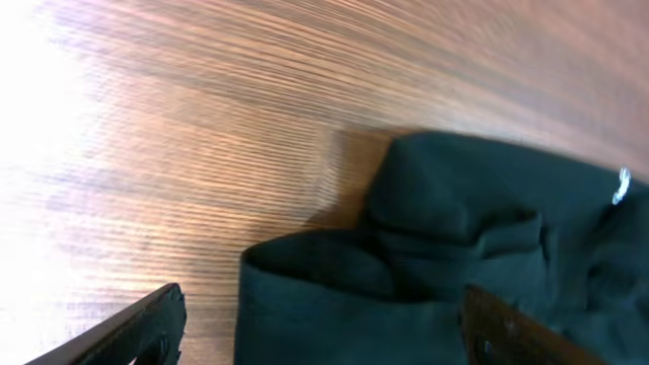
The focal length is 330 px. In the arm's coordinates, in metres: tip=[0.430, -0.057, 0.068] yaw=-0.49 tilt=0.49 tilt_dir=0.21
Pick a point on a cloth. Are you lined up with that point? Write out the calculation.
Cloth: at (490, 214)
Spot straight below the gripper: (264, 227)
Error right in the image: about 0.135 m
Error up in the image: about 0.000 m
Image right, in the arm's axes = (cos(yaw), sin(yaw)) = (cos(-0.49), sin(-0.49)) = (0.882, -0.471)
Image up, in the arm's axes = (-sin(yaw), cos(yaw)) = (0.471, 0.882)
Move = error right * image right + error up * image up = 0.135 * (0.882, -0.471) + 0.000 * (0.471, 0.882) = (0.119, -0.064) m
New position = tip + move = (0.430, -0.057) + (0.119, -0.064) = (0.549, -0.121) m
Distance to move = sqrt(0.119^2 + (-0.064)^2) = 0.135 m
Lined up (within 0.02 m)? 0.135 >= 0.02, so no
